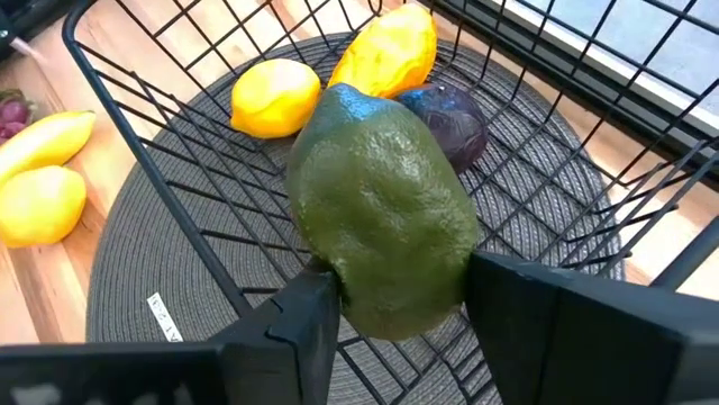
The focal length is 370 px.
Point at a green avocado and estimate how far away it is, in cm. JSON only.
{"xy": [382, 230], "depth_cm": 9.1}
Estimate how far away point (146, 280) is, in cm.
27.1
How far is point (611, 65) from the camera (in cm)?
24.2
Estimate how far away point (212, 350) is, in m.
0.033
